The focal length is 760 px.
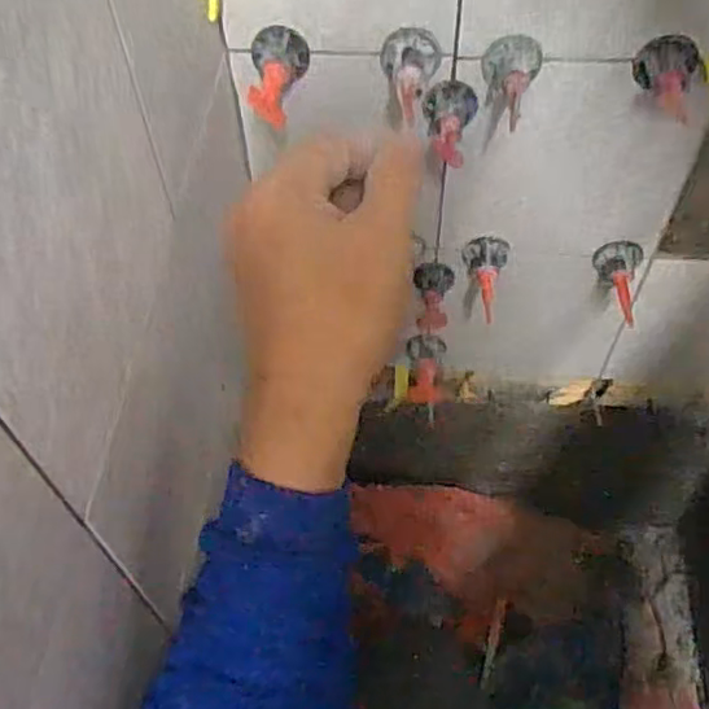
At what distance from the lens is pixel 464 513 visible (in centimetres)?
93.5

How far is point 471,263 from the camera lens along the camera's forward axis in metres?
0.57

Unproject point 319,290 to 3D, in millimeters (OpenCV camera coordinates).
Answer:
(-13, -24, 291)

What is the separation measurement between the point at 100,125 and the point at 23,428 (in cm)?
11.1

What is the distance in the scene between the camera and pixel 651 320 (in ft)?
2.01

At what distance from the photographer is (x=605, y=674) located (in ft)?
2.92

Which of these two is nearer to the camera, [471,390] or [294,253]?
[294,253]

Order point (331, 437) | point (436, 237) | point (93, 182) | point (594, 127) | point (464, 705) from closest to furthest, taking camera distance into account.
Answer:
point (93, 182)
point (331, 437)
point (594, 127)
point (436, 237)
point (464, 705)

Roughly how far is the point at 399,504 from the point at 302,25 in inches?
24.26

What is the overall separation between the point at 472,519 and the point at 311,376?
0.69m

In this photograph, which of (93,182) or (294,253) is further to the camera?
(294,253)

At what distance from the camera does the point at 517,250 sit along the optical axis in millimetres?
550

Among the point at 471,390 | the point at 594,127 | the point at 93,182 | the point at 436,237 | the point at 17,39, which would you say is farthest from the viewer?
the point at 471,390

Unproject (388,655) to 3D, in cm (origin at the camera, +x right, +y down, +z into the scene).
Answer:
(3.9, 35.1, 87.4)

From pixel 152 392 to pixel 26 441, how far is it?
0.11m

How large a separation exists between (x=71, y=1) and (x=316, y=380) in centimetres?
15.1

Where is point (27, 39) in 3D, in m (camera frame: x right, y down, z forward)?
(-0.092, -0.089, 0.216)

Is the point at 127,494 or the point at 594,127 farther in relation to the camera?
the point at 594,127

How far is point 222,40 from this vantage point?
0.42m

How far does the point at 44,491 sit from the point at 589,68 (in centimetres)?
35.8

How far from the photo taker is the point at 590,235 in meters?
0.53

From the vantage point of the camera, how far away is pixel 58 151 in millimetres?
237

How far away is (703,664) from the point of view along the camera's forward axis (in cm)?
86.6
